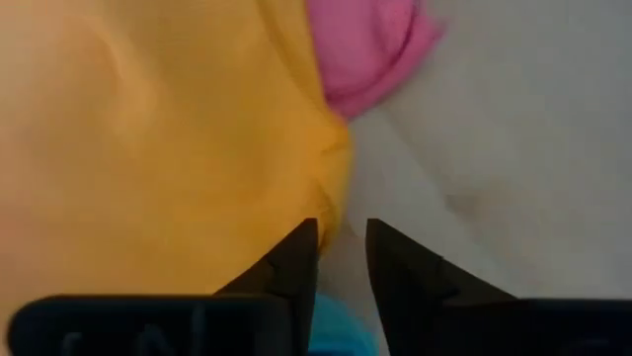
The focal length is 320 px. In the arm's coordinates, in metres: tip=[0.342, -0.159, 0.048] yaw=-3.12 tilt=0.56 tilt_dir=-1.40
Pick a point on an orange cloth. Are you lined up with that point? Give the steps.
Orange cloth: pixel (174, 141)
Where the gripper would land: (349, 239)
Error right in the image ~ -0.084 m
Error up in the image ~ 0.047 m
Image right, in the arm's axes = (cos(yaw), sin(yaw)) = (cos(-3.12), sin(-3.12)) = (-1.000, -0.022)
Image up, in the arm's axes = (-sin(yaw), cos(yaw)) = (0.022, -1.000)
Move = error right * image right + error up * image up = -0.084 * (-1.000, -0.022) + 0.047 * (0.022, -1.000) = (0.085, -0.045) m
Goal = tip + move = (0.342, -0.159) + (0.085, -0.045) = (0.427, -0.204) m
Length of the move = sqrt(0.085**2 + (-0.045)**2) = 0.096 m
Lined up (within 0.02 m)? 0.096 >= 0.02, so no
